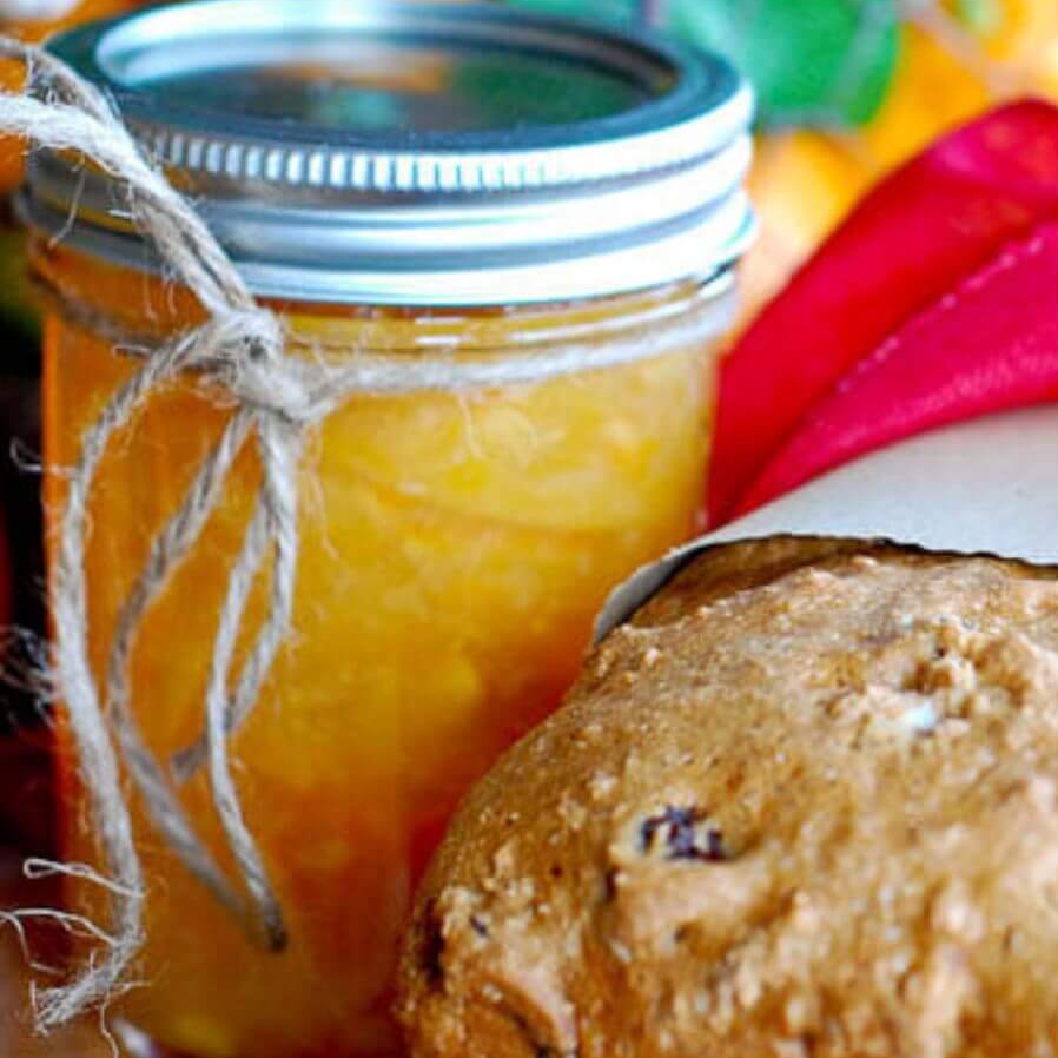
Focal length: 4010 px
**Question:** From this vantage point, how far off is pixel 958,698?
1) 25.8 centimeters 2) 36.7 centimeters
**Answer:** 2

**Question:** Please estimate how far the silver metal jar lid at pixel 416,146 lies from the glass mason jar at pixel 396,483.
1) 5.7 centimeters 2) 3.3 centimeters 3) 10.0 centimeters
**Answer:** 2

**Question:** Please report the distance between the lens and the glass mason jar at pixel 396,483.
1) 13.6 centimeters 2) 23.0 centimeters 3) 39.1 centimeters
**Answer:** 3

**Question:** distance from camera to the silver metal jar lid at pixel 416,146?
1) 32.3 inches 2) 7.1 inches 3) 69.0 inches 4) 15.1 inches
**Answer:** 4

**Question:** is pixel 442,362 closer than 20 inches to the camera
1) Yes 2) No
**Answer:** 1

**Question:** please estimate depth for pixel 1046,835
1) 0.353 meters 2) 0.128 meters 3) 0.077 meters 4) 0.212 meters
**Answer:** 1

